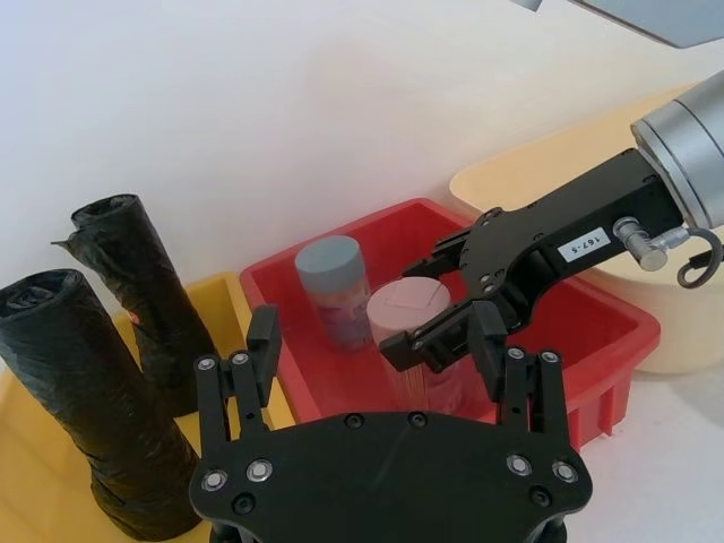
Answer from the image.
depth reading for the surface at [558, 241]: 19.5 centimetres
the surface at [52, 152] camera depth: 29.8 centimetres
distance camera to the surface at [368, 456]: 11.2 centimetres
